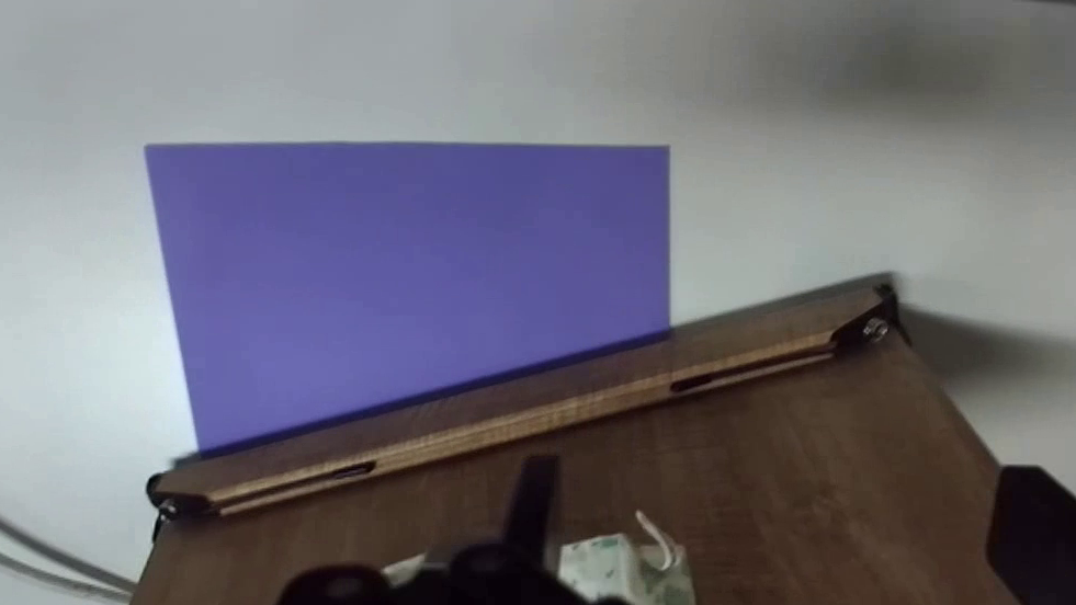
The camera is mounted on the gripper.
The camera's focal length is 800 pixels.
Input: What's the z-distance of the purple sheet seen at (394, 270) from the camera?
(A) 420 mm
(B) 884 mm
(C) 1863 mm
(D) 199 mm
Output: (A) 420 mm
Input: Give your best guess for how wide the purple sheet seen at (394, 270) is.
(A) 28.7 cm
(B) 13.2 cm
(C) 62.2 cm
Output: (B) 13.2 cm
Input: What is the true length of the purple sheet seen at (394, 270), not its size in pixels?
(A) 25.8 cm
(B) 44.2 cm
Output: (A) 25.8 cm
